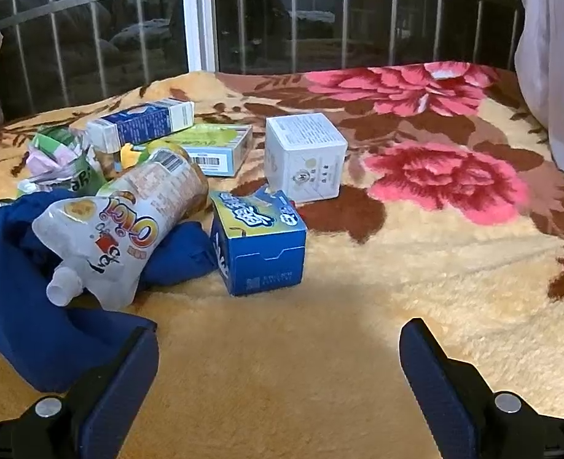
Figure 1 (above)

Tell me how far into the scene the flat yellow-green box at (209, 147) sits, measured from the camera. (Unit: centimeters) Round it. 37
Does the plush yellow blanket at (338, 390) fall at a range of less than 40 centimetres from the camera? yes
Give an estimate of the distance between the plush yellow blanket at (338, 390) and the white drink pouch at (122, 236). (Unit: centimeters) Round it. 15
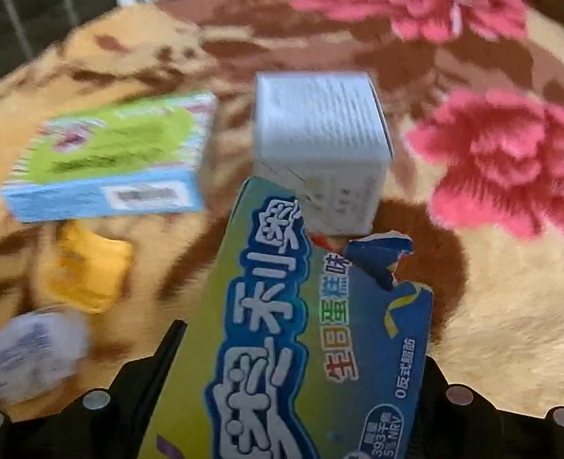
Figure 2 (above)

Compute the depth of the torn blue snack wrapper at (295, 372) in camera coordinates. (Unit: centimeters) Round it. 7
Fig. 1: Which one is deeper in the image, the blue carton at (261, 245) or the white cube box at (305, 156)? white cube box
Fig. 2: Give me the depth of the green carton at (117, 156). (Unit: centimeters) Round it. 21
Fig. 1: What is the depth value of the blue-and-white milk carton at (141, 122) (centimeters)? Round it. 37
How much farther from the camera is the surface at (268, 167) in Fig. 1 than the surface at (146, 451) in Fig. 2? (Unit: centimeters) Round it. 30
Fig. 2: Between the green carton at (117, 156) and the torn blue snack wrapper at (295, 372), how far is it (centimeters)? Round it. 18
